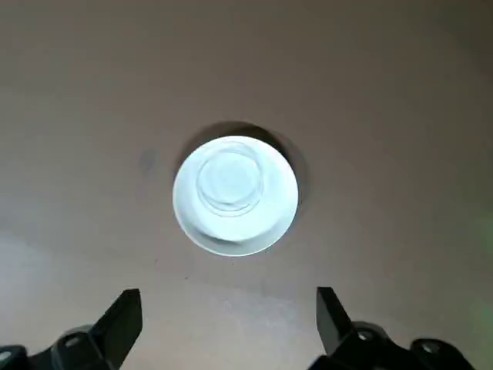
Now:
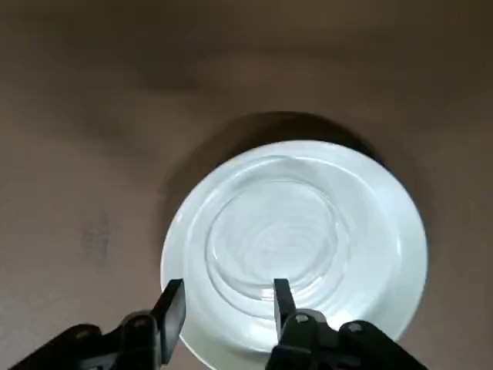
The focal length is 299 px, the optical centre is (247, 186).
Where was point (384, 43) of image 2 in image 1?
[297, 102]
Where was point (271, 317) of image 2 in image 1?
[222, 221]
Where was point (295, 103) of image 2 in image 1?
[252, 120]
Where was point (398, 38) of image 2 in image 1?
[304, 101]
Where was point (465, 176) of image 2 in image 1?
[327, 171]
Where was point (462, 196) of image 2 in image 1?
[325, 181]
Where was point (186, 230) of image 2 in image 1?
[191, 168]
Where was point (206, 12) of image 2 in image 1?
[220, 72]
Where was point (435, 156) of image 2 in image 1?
[314, 159]
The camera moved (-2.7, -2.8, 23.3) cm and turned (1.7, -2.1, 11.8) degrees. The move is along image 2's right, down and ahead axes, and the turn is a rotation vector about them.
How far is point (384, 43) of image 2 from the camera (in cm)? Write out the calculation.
Same point in image 1: (297, 102)
Lens distortion: small
With the camera's turn undone = (297, 102) rotated by (-1.7, 2.1, -11.8) degrees = (290, 101)
Disparity in x = 290 − 384 = -94 px
Pixels from centre = 290 − 247 = 43 px
Depth = (focal length × move right − pixels from centre × move ahead) ÷ disparity = (299 × (-2.7) − 43 × 23.3) ÷ (-94) = (-807.3 − 1001.9) ÷ (-94) = -1809.2 ÷ (-94) = 19.2 cm
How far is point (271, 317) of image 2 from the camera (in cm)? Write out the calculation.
Same point in image 1: (222, 221)
Lens distortion: small
With the camera's turn undone = (222, 221) rotated by (-1.7, 2.1, -11.8) degrees = (241, 233)
Disparity in y = 233 − 317 = -84 px
Pixels from centre = 233 − 186 = 47 px
Depth = (focal length × move down − pixels from centre × move ahead) ÷ disparity = (299 × (-2.8) − 47 × 23.3) ÷ (-84) = (-837.2 − 1095.1) ÷ (-84) = -1932.3 ÷ (-84) = 23.0 cm
